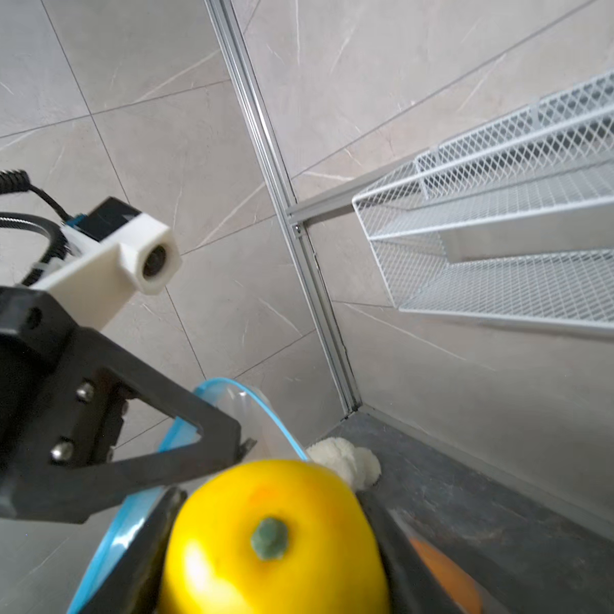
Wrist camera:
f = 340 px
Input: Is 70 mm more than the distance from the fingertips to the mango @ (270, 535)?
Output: Yes.
